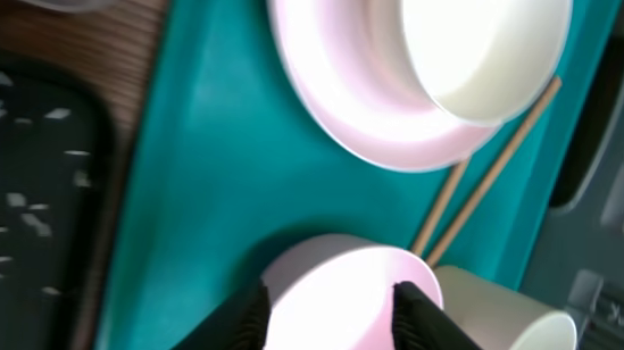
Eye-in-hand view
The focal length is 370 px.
In the tool frame, the up-or-down offset from the tool line to the white bowl located at (471,16) is 5cm up.
To grasp the white bowl located at (471,16), the jaws have to slide right.
The white bowl located at (471,16) lies ahead of the gripper tips, along the gripper axis, by 18cm.
